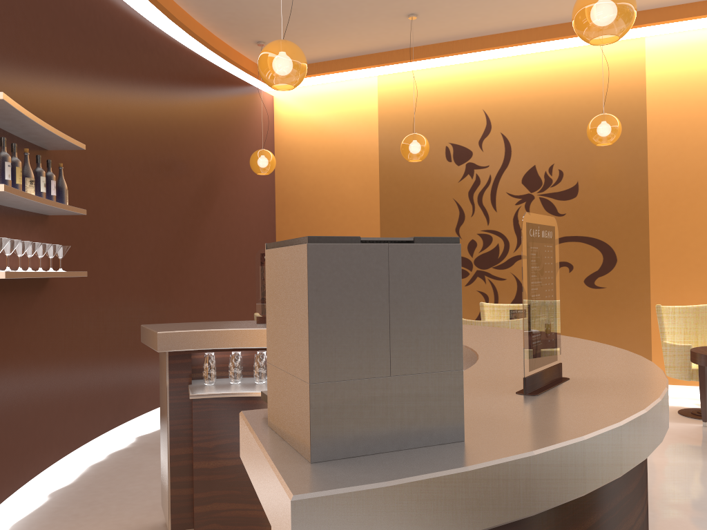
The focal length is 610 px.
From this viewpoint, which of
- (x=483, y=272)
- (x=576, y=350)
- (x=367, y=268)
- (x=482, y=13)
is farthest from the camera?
(x=483, y=272)

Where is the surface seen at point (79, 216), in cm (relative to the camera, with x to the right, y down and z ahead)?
(-207, -37, 461)

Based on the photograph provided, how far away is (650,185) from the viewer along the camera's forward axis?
6.65m

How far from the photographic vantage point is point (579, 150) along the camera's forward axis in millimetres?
6914

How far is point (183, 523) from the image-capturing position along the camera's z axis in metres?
3.09

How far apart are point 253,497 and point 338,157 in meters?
5.73

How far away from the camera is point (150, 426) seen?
5.57 m

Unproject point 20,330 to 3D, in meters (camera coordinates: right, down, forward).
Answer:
(-2.04, 0.40, 3.75)

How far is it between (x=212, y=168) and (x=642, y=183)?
4770 millimetres

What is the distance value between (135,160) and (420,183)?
3489 mm

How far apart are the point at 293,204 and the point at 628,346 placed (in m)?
4.48

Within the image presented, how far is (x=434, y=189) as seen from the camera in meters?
7.55

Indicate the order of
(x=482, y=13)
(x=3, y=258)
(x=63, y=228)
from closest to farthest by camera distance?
(x=3, y=258)
(x=63, y=228)
(x=482, y=13)

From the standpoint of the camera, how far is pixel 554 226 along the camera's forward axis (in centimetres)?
156

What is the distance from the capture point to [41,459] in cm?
400

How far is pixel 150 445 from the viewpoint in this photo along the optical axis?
195 inches

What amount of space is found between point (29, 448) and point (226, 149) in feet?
14.2

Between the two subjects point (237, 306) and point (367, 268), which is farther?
point (237, 306)

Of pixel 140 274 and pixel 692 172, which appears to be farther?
pixel 692 172

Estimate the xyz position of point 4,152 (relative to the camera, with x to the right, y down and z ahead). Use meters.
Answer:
(-1.85, -0.59, 3.24)

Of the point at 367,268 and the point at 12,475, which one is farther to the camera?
the point at 12,475

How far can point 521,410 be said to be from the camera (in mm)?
1225

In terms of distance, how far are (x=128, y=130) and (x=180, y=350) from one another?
310 centimetres
